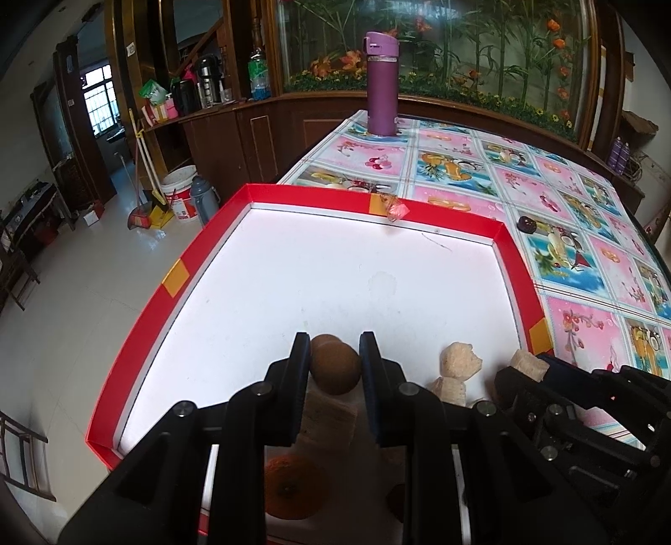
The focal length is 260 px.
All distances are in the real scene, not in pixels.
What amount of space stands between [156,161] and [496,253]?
2116mm

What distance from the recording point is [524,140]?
927mm

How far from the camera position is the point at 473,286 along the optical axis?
0.19 meters

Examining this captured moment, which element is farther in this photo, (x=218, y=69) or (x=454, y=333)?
(x=218, y=69)

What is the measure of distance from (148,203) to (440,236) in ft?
7.36

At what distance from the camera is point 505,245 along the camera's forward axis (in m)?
0.20

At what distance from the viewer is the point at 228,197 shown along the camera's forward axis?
152.0 cm

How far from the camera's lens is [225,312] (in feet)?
0.55

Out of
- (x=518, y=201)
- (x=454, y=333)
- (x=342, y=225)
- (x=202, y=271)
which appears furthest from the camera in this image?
(x=518, y=201)

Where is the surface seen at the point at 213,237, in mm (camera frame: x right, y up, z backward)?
(-100, 32, -200)

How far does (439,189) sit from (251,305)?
26.6 cm

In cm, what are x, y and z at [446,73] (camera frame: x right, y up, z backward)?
(57.6, 102.4, -90.0)

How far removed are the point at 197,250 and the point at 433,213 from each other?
0.674 feet

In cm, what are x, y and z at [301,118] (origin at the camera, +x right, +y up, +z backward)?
(-16.6, 85.1, -119.5)

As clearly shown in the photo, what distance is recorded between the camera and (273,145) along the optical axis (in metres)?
1.32

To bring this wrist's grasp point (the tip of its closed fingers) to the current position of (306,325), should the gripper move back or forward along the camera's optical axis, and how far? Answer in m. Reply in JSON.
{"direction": "forward", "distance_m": 0.031}

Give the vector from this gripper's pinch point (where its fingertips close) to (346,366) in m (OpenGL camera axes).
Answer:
(0.006, -0.002, 0.030)

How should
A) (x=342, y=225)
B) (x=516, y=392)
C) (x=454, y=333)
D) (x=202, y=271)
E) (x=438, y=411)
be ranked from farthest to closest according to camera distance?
1. (x=342, y=225)
2. (x=202, y=271)
3. (x=454, y=333)
4. (x=516, y=392)
5. (x=438, y=411)

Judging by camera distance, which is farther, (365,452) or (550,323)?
(550,323)

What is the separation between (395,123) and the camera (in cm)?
44.6

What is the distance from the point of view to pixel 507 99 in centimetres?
86.8

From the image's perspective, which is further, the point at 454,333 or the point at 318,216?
the point at 318,216

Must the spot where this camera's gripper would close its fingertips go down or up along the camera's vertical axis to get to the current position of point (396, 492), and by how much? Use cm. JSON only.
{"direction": "down", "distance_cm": 6.5}

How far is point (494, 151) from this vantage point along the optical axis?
16.68 inches

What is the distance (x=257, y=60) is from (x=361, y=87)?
22.49 inches

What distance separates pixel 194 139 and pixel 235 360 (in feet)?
5.29

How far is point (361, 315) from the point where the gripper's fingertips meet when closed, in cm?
4.3
